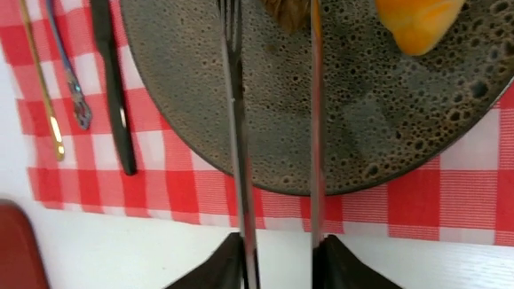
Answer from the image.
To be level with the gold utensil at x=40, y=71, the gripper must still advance 202 mm.
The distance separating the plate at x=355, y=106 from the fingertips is 93 mm.
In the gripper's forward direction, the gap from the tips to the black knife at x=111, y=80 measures 162 mm.
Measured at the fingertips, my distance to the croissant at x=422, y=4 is 113 mm.
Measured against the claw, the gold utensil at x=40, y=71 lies left.
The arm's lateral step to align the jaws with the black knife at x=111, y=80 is 136 mm left.
